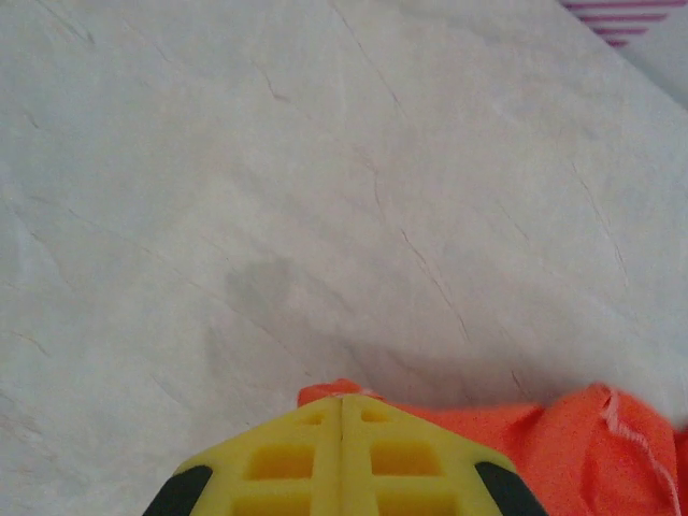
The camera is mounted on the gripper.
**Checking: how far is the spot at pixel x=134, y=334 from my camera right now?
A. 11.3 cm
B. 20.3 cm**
B

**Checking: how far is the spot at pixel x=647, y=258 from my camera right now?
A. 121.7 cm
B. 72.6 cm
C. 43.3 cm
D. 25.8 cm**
D

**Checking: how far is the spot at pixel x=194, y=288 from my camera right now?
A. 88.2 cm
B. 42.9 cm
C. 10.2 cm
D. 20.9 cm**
D

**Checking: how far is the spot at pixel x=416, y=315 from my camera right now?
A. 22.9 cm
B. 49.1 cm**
A

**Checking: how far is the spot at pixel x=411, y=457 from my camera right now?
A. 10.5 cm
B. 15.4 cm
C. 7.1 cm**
C

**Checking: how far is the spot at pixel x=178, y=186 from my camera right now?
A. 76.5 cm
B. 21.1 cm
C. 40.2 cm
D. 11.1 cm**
B

